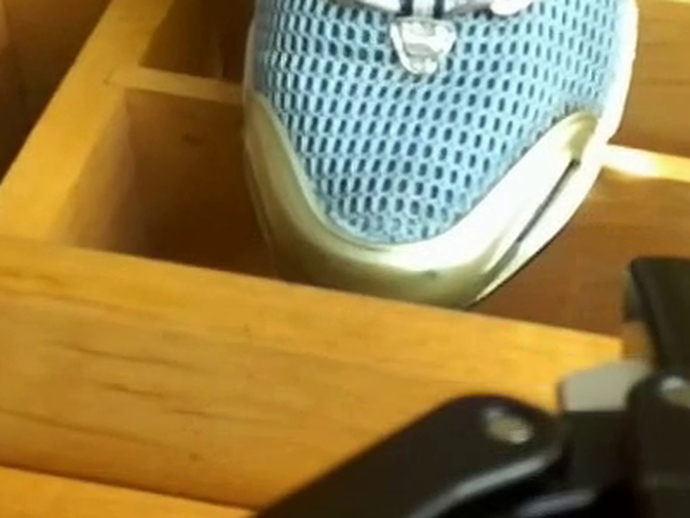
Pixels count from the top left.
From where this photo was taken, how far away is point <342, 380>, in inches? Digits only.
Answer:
9.0
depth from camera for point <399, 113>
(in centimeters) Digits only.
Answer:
29.6
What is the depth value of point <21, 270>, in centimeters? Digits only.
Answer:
23.8
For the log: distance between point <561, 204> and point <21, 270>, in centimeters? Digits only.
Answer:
13.5
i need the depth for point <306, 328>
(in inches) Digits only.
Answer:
9.0
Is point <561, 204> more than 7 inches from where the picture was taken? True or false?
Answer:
true
